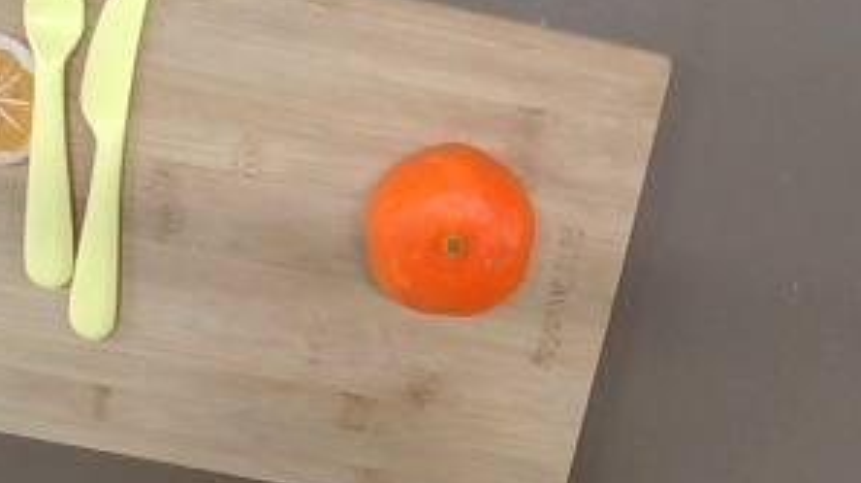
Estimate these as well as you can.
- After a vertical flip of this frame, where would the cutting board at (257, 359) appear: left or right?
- Left.
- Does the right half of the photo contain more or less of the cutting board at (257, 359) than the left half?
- Less.
